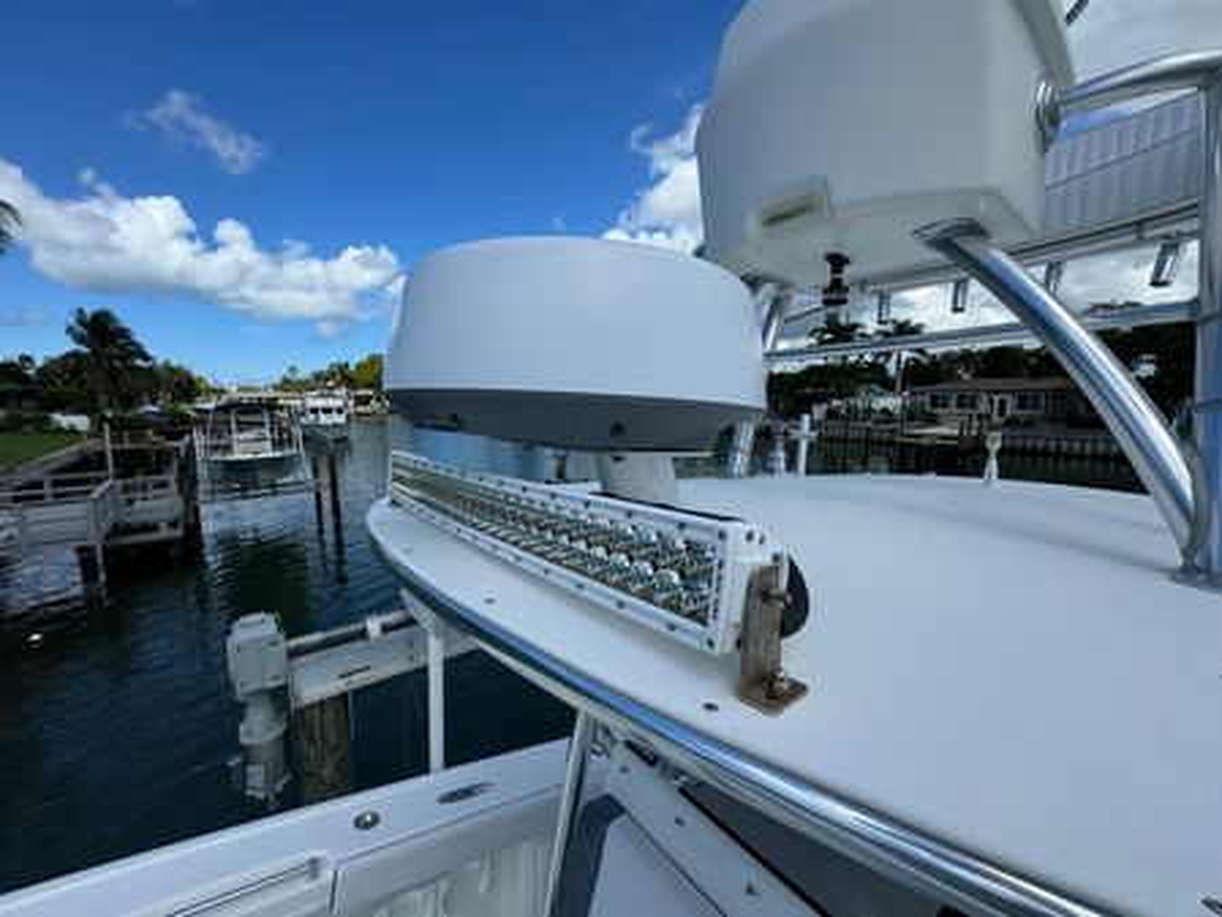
Prompt: I want to know how far the led light bar is from the camera. [cm]
Response: 107

Prompt: I want to know how far the spot at pixel (714,752) is from the camera. [cm]
Response: 79

Prompt: I want to know how far the spot at pixel (790,58) is from the camera. [cm]
Response: 129

Prompt: I want to know how far the spot at pixel (855,4) is from the camera. [cm]
Response: 122

Prompt: I want to know how far the spot at pixel (948,63) is from the camera. [cm]
Response: 121

